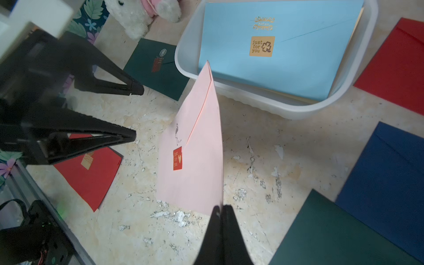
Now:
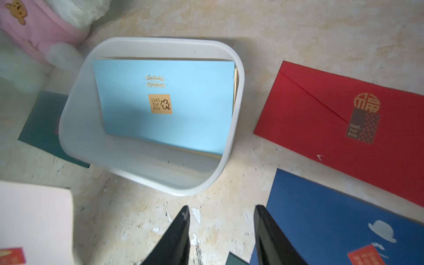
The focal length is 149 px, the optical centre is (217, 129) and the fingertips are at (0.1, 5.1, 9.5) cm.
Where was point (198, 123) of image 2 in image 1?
[298, 67]
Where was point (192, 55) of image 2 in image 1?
out of view
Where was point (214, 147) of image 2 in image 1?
[310, 91]
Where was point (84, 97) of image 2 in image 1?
[190, 38]
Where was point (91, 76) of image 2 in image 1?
[200, 20]
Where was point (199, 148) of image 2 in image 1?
[291, 92]
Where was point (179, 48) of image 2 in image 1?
out of view
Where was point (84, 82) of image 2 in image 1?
[193, 25]
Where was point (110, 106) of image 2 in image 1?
[210, 48]
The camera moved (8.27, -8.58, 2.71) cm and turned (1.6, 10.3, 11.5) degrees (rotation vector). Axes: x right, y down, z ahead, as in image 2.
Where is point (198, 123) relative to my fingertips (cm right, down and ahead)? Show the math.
Same point in image 1: (298, 67)
Lens distortion: small
With the camera's turn undone = (298, 67) rotated by (-1.6, -10.3, -11.5) degrees = (253, 65)
Shift in y = 65 - 123 = -58 px
Pixels from centre = 65 - 129 = -64 px
Depth = (focal length × move down - pixels from centre × move ahead) / shift = (149 × (-8.58) - (-64) × 2.71) / (-58) = (-1278.42 - (-173.44)) / (-58) = -1104.98 / (-58) = 19.1 cm
Right of the camera = (x - centre x) × depth / focal length = (198 - 217) × 19.1 / 149 = -2.4 cm
Down from the camera = (y - centre y) × depth / focal length = (123 - 129) × 19.1 / 149 = -0.8 cm
Offset = (right, down, depth) - fingertips = (-2.4, -0.8, 19.1) - (0.1, 5.1, 9.5) = (-2.5, -5.9, 9.6) cm
Would the fingertips close on that exact spot? no
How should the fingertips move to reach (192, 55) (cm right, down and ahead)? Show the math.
Same point in image 1: out of view, so can't triangulate
Estimated depth ≈ 19.5 cm
Right of the camera ≈ -3.3 cm
Down from the camera ≈ -9.0 cm
Offset = (right, down, depth) - fingertips = (-3.3, -9.0, 19.5) - (0.1, 5.1, 9.5) = (-3.4, -14.1, 10.0) cm
Would the fingertips close on that exact spot? no
